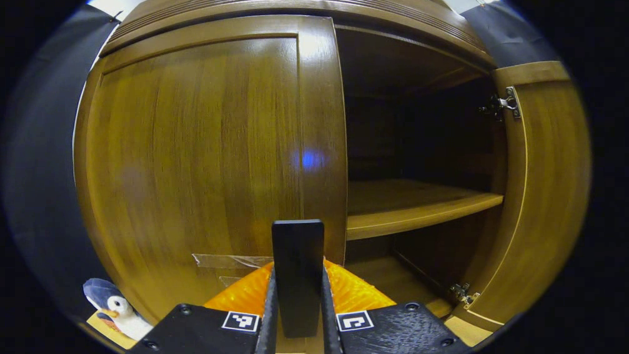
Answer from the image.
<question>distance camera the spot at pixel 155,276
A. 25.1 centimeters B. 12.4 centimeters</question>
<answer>B</answer>
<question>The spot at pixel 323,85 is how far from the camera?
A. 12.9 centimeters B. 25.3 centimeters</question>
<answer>A</answer>
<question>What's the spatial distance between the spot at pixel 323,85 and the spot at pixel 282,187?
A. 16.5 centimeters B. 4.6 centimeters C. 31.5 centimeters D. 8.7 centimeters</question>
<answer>D</answer>
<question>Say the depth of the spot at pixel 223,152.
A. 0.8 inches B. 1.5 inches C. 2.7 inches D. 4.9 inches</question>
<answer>D</answer>
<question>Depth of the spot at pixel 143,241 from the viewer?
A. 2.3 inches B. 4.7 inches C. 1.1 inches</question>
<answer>B</answer>
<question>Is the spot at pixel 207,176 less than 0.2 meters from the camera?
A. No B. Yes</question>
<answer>B</answer>
